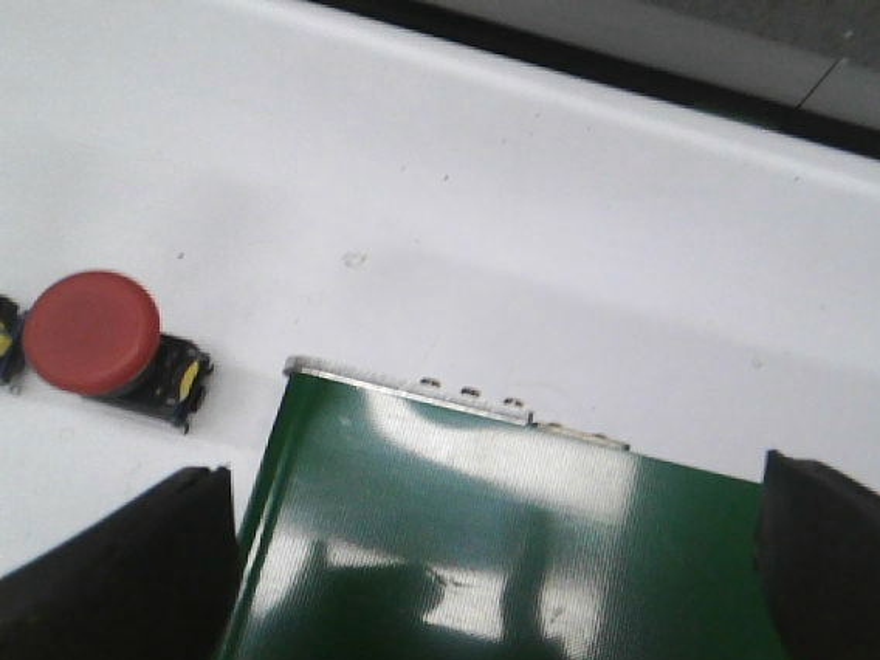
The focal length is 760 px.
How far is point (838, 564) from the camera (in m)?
0.092
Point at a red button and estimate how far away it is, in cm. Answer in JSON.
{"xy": [95, 326], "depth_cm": 23.0}
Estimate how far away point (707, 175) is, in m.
0.365
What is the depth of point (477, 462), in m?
0.238
